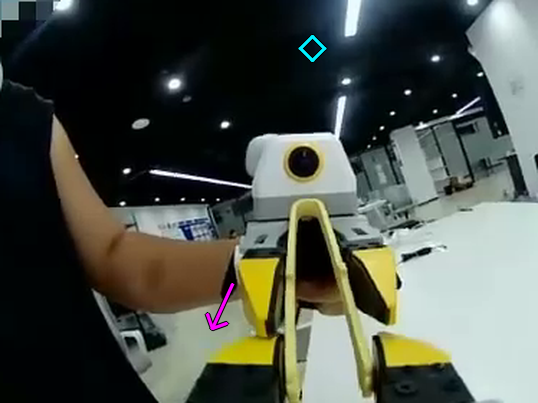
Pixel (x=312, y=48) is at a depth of 3.15 m.
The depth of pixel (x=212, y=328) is 3.73 m.
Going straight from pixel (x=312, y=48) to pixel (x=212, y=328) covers 3.68 m.
